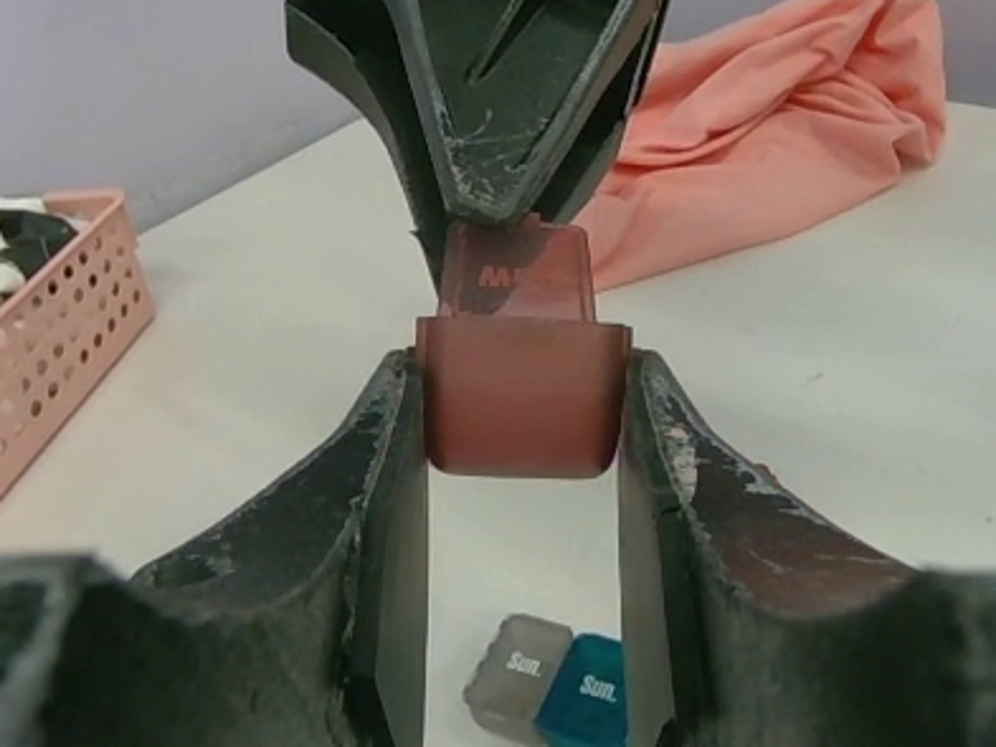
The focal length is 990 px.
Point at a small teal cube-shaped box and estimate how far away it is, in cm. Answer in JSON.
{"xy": [584, 712], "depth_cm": 31.9}
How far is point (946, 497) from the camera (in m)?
0.400
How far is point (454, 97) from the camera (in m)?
0.199
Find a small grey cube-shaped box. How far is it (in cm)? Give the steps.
Pixel: (505, 695)
Edges: (498, 732), (533, 615)
Size in pixels = sqrt((533 - 498)^2 + (732 - 615)^2) = 122 px
Real size: about 4.1 cm
Depth = focal length * real size / size in pixels = 990 * 4.1 / 122 = 33.3 cm
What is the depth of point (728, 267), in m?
0.569
